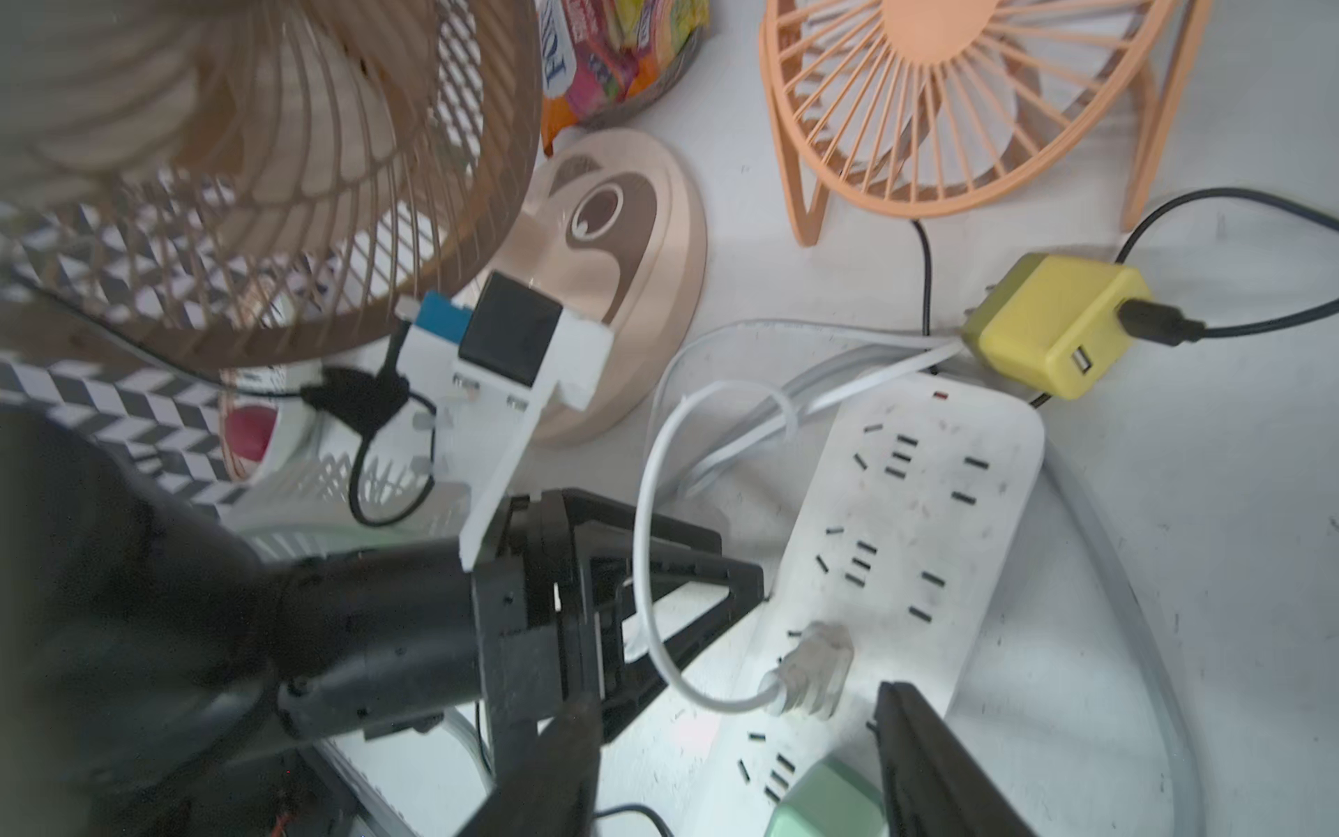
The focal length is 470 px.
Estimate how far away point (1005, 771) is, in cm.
16.5
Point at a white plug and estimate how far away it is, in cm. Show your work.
Location: (806, 678)
Opposite edges: (794, 709), (822, 622)
Size in the image = sqrt((822 - 794)^2 + (709 - 622)^2) = 91 px
Real size: about 3.2 cm
Depth = focal length * real size / size in the image = 470 * 3.2 / 91 = 16.5 cm
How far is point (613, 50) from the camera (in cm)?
30.9
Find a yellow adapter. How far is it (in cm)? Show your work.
Location: (1043, 329)
Opposite edges: (1009, 272), (1113, 362)
Size in the image = sqrt((1113 - 1009)^2 + (362 - 272)^2) = 138 px
Real size: about 4.7 cm
Depth = focal length * real size / size in the image = 470 * 4.7 / 138 = 16.0 cm
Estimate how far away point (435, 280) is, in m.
0.22
